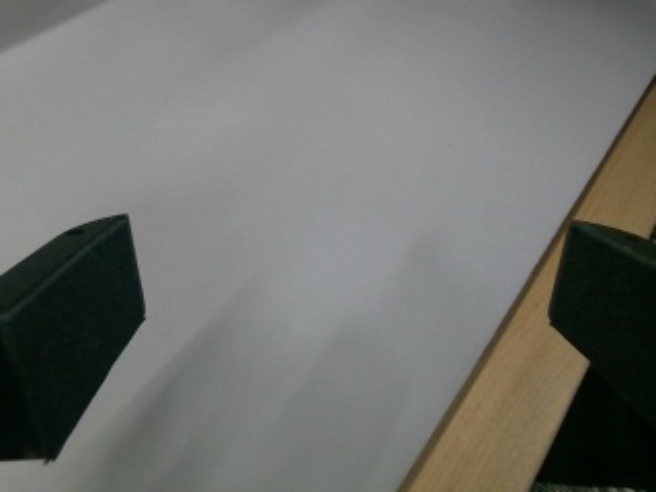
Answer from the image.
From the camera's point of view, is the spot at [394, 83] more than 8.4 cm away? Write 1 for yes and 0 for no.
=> 1
